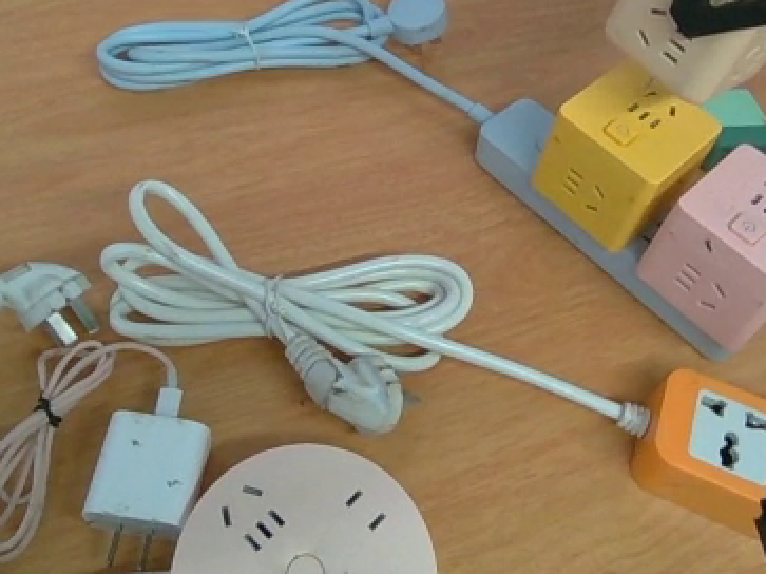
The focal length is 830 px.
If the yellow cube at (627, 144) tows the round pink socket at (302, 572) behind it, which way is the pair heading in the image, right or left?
Right
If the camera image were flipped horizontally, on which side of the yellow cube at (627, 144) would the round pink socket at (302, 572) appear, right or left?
Right
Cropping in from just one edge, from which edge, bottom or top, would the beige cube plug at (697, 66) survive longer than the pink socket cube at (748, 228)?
Bottom
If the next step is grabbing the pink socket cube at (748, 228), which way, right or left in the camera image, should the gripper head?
Right
